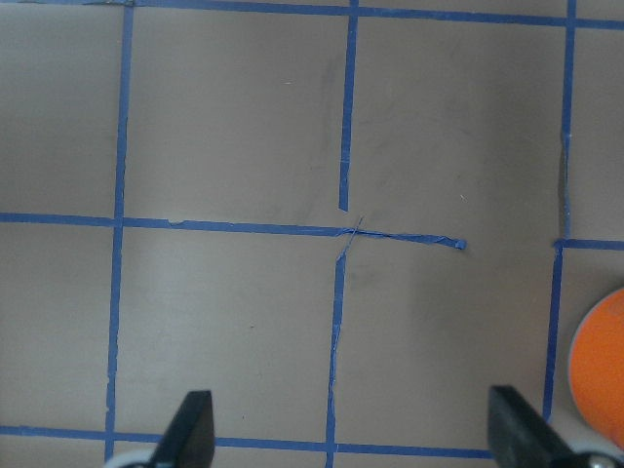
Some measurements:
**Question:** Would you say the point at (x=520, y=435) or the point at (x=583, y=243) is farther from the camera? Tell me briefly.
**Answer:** The point at (x=583, y=243) is further away.

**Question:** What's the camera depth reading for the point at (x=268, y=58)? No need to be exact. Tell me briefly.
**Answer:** It's 49 cm away.

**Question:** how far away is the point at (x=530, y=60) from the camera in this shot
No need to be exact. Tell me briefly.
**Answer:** The depth is 49 cm.

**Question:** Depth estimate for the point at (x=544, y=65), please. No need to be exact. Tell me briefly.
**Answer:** 49 cm or so.

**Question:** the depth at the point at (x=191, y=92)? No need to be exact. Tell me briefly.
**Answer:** Estimated at 49 cm.

